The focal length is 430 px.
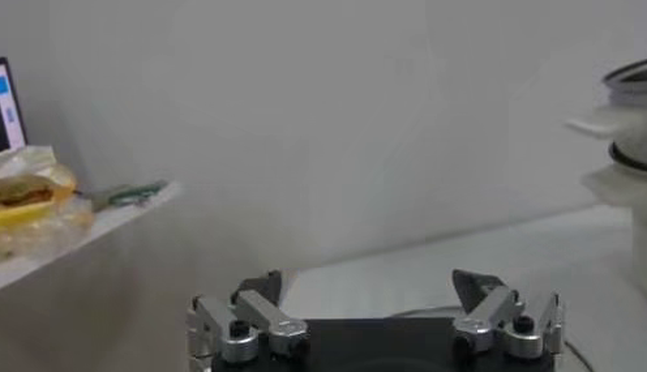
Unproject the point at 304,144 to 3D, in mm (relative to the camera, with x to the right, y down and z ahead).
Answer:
(-30, -69, 710)

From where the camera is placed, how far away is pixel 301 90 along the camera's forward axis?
689 mm

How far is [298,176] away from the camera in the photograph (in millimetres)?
725

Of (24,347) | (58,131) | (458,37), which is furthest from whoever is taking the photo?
(24,347)

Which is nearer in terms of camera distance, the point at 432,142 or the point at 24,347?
the point at 432,142

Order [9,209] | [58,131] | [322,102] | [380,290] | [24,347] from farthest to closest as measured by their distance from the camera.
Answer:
[24,347] → [58,131] → [322,102] → [380,290] → [9,209]

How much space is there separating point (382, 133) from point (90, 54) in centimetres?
51.1

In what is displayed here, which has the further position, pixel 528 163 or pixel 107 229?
pixel 528 163

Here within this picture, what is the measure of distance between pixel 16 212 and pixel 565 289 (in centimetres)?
55.2

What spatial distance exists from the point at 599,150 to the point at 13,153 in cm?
74.7

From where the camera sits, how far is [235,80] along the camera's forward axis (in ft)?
2.31

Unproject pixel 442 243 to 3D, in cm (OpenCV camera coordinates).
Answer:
(19.0, 9.1, 67.1)

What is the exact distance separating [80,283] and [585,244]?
2.860ft

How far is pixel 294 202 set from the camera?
2.416 feet

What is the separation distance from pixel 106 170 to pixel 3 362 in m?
0.50

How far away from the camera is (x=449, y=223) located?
0.70 metres

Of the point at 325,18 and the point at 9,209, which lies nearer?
the point at 9,209

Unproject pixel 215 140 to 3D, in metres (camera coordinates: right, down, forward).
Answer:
(-0.181, -0.077, 0.734)

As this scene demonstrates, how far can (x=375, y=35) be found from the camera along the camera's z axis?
651 mm

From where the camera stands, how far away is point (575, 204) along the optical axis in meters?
0.66

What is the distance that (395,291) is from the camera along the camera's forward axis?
0.56m

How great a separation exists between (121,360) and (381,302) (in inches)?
23.69

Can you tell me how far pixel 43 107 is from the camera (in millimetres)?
775
